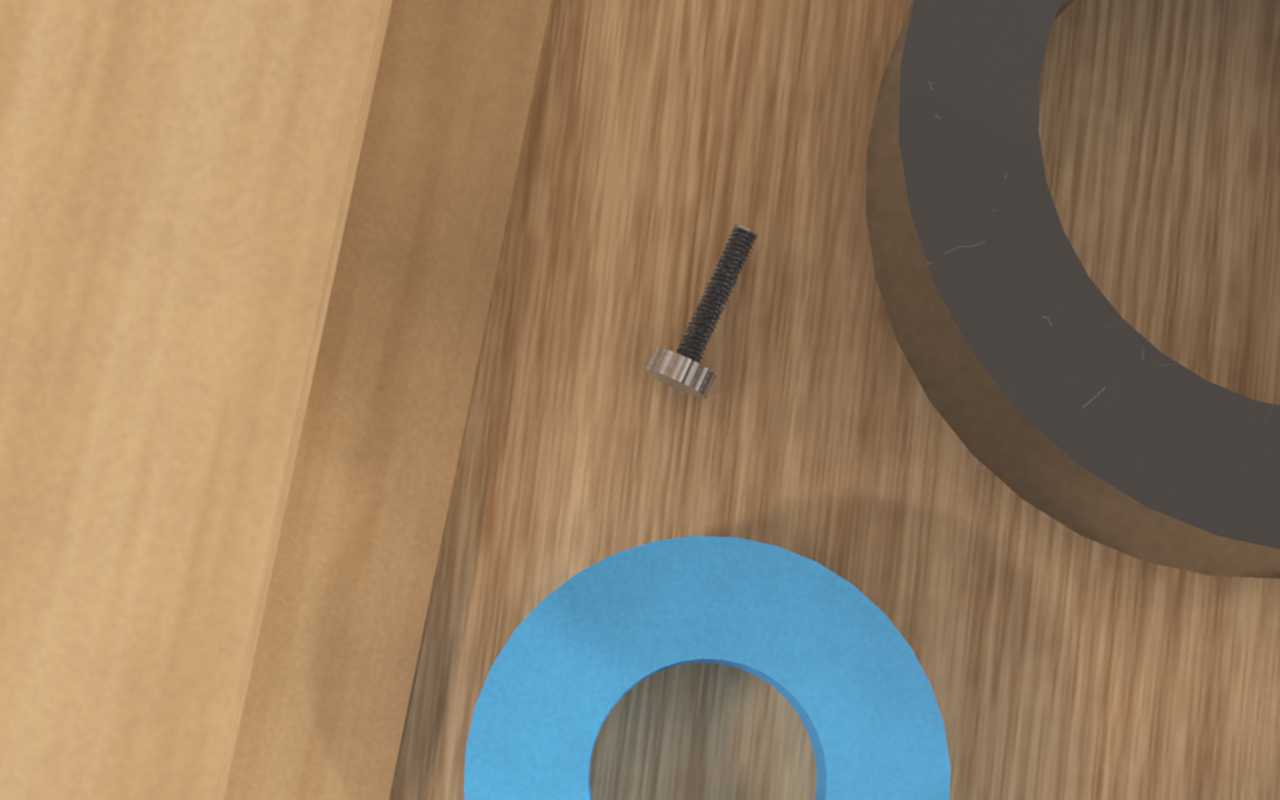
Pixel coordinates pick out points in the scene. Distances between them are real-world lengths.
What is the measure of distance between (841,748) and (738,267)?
7.0cm

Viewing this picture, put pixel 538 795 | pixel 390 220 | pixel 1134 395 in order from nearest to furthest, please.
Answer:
pixel 1134 395 → pixel 538 795 → pixel 390 220

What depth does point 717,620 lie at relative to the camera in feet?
1.188

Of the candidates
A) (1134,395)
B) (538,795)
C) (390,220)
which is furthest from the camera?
(390,220)

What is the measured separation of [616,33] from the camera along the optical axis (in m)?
0.392

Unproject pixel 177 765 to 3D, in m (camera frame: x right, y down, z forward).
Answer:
(-0.036, 0.029, 0.211)

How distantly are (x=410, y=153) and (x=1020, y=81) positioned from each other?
92mm

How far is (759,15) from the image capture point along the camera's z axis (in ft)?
1.286

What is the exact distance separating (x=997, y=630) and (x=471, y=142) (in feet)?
0.335

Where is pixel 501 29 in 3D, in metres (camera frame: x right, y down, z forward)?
(-0.020, -0.053, 0.386)

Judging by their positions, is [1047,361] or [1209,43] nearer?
[1047,361]

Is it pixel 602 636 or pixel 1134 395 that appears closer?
pixel 1134 395

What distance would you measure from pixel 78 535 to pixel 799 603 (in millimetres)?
164

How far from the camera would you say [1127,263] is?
15.27 inches

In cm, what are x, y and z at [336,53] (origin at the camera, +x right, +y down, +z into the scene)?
(-2.5, -2.8, 21.8)

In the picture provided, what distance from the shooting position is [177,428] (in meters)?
0.214

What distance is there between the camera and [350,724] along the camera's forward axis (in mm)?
374

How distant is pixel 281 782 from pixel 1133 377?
13.0 centimetres

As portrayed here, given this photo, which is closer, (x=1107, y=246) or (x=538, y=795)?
(x=538, y=795)

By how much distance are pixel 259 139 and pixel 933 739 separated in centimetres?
17.2

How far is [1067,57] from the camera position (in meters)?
0.392

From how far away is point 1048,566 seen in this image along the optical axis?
1.254 ft

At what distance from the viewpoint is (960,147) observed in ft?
1.118
